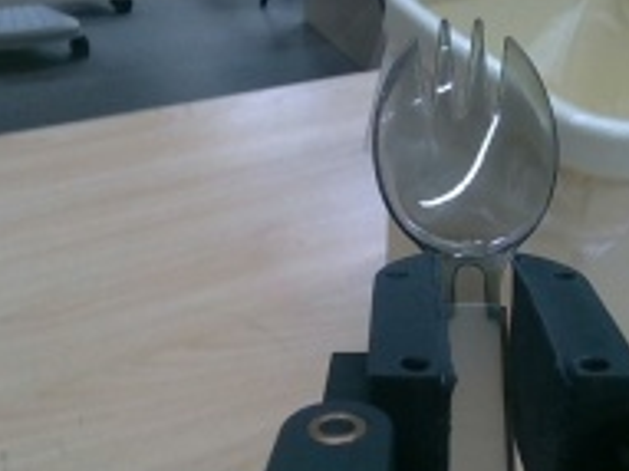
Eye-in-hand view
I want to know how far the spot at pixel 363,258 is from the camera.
40 cm.

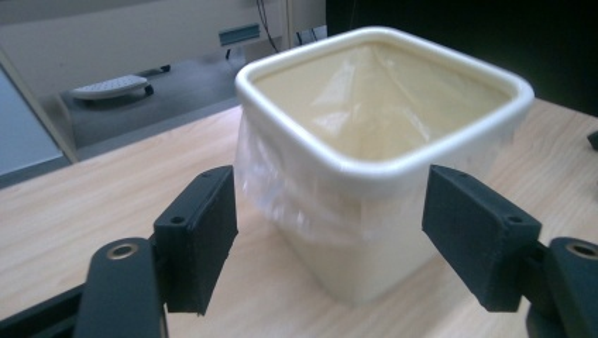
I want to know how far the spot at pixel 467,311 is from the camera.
23 cm.

